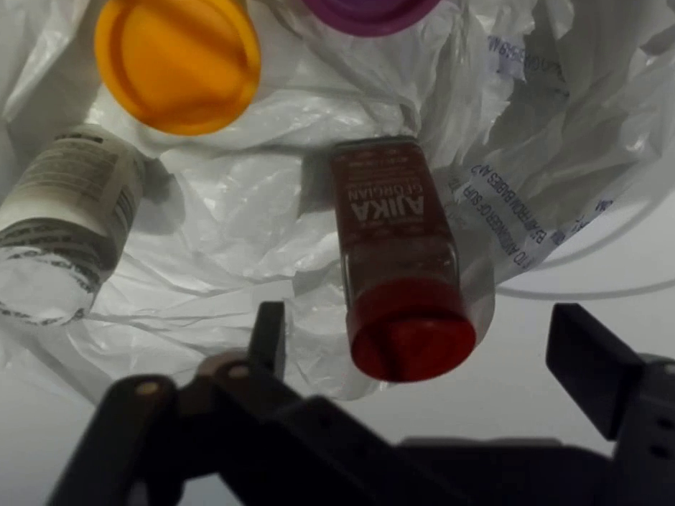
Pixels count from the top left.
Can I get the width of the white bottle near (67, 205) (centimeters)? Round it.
4 cm

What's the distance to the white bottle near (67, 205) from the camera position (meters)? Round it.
0.19 m

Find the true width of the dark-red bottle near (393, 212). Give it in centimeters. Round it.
4 cm

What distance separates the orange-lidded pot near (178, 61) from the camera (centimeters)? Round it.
17 cm

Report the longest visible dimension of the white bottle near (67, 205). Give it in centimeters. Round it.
9 cm

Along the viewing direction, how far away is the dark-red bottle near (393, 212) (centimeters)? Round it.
20 cm

